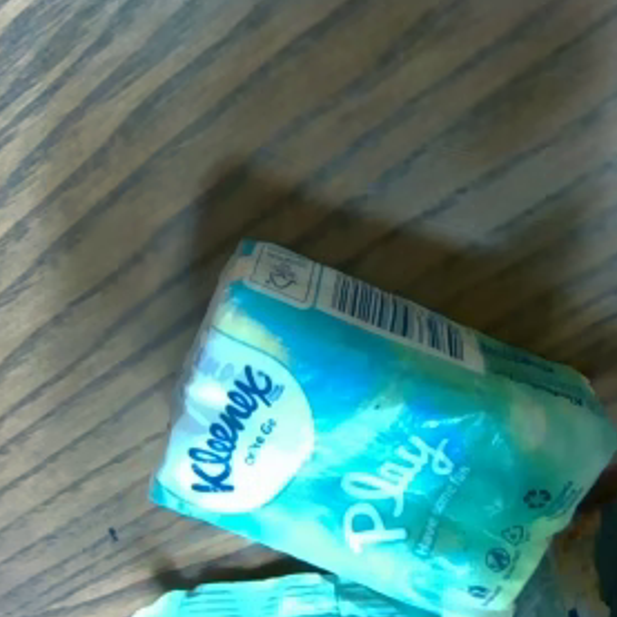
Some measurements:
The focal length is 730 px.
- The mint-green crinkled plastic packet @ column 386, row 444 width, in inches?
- About 2.9in across.
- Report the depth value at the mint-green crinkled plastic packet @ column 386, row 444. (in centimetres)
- Looks like 12.7cm.
